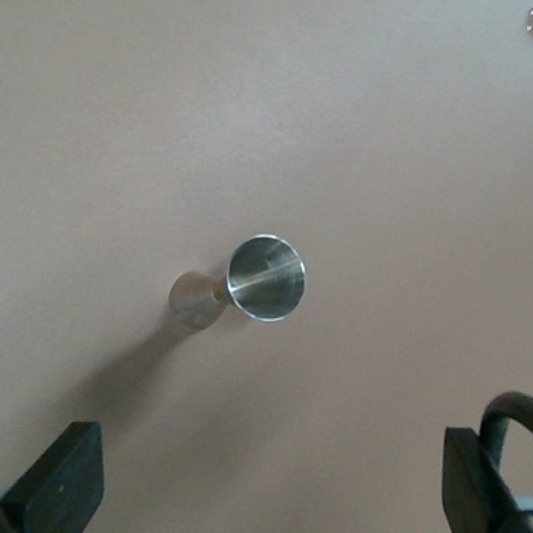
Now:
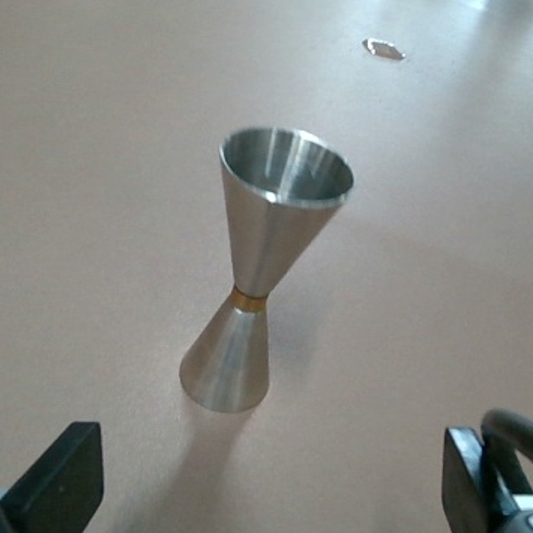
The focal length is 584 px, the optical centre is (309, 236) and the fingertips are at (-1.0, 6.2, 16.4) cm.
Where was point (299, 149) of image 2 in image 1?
[277, 263]
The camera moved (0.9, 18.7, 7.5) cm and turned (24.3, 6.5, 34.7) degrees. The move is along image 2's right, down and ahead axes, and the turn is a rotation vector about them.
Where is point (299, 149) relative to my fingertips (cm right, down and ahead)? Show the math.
Same point in image 1: (277, 263)
Lens distortion: small
Corrected for the turn = (277, 263) rotated by (-24.3, -6.5, -34.7) degrees = (310, 556)
Parallax in y = 556 − 149 = 407 px
Pixels from centre = 556 − 236 = 320 px
Depth = (focal length × move down − pixels from centre × move ahead) / parallax = (584 × 18.7 − 320 × 7.5) / 407 = (10920.8 − 2400) / 407 = 8520.8 / 407 = 20.9 cm
Right of the camera = (x − centre x) × depth / focal length = (299 − 309) × 20.9 / 584 = -0.4 cm
Down from the camera = (y − centre y) × depth / focal length = (149 − 236) × 20.9 / 584 = -3.1 cm
From the fingertips = (right, down, depth) − fingertips = (-0.4, -3.1, 20.9) − (-1.0, 6.2, 16.4) = (0.6, -9.3, 4.5) cm
Would the fingertips close on that exact spot? no
